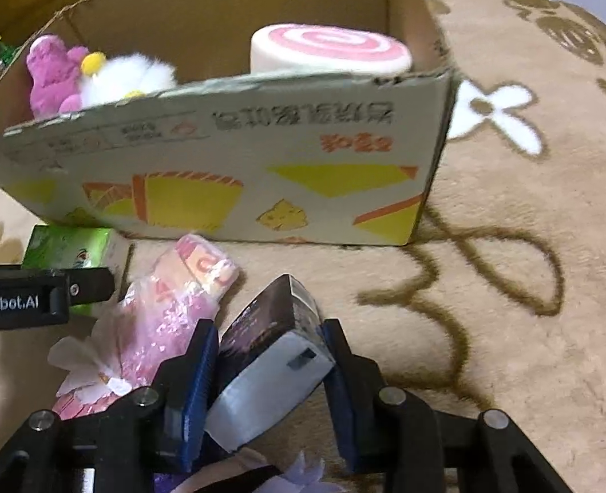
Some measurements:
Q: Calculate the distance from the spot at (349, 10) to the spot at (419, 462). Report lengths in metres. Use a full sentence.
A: The straight-line distance between the spot at (349, 10) and the spot at (419, 462) is 0.23 m.
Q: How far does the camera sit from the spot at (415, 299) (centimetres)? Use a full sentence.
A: Looking through the camera, the spot at (415, 299) is about 17 cm away.
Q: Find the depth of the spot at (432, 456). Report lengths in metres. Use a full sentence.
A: The range from the camera to the spot at (432, 456) is 0.06 m.
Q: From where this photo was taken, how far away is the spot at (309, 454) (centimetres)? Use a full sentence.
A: From where the picture was taken, the spot at (309, 454) is about 14 cm away.
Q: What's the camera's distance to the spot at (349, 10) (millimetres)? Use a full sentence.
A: The spot at (349, 10) is at a depth of 189 mm.
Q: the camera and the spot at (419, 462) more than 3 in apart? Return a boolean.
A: false
